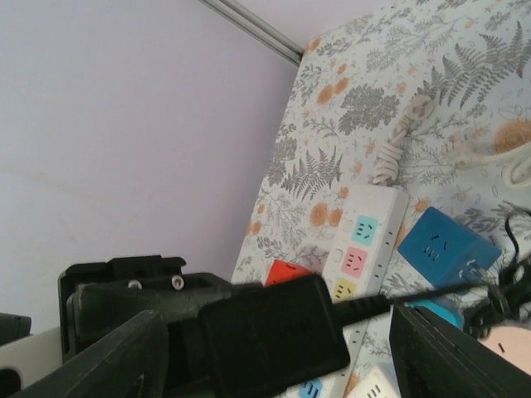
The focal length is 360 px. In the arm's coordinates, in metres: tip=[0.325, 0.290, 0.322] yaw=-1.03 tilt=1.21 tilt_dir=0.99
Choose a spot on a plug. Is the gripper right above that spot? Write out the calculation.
Plug: pixel (444, 249)
Spot straight below the gripper: (285, 328)
Offset right in the picture: about -0.063 m (measured in the arm's xy plane; from this camera angle, the point appears right of the landing spot)
Offset up in the picture: about 0.118 m
Picture right, in the arm's axes = (cos(yaw), sin(yaw)) = (cos(-1.03), sin(-1.03)) = (0.515, -0.857)
Picture up, in the arm's axes = (-sin(yaw), cos(yaw)) = (0.857, 0.515)
Move = offset right * picture right + offset up * picture up = -0.063 * (0.515, -0.857) + 0.118 * (0.857, 0.515) = (0.069, 0.115) m
Target = tip + move = (0.325, 0.290) + (0.069, 0.115) = (0.394, 0.405) m
Length of the move = sqrt(0.069^2 + 0.115^2) = 0.134 m
Lined up (within 0.02 m)? 0.134 >= 0.02, so no
